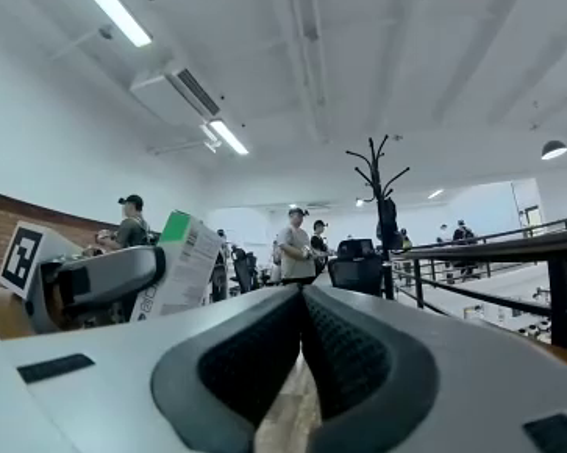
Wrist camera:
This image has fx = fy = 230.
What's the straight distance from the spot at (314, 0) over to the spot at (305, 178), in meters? Around 3.97 m.
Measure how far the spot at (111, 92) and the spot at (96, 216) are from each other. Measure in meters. roughly 2.05 m
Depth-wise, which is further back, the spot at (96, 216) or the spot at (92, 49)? The spot at (96, 216), I'd say.
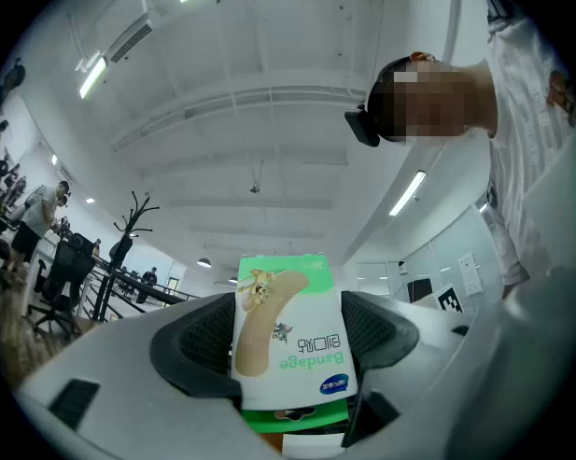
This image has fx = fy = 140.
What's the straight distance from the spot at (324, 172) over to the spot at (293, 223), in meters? Around 2.32 m.
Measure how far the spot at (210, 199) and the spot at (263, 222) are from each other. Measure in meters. roughly 2.04 m
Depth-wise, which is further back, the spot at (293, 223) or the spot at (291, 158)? The spot at (293, 223), I'd say.
